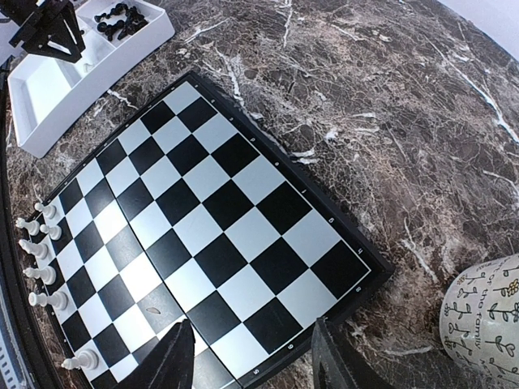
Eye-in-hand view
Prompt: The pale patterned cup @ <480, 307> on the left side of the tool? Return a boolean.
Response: False

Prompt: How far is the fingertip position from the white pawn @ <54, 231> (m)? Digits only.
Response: 0.249

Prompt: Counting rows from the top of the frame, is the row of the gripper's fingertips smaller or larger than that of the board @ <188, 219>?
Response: Larger

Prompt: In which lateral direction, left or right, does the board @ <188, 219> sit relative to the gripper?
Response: left

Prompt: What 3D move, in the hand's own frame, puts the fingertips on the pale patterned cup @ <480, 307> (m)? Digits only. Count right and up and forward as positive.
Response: (0.139, -0.026, 0.017)

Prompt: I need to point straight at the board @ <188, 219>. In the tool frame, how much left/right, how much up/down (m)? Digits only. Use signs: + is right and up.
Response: (-0.053, -0.026)

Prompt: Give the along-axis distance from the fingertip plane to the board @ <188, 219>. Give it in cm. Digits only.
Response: 13.0

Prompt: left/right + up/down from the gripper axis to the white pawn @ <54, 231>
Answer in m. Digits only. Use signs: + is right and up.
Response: (-0.204, -0.048)

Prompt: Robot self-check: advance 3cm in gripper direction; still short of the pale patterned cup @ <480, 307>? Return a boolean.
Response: False

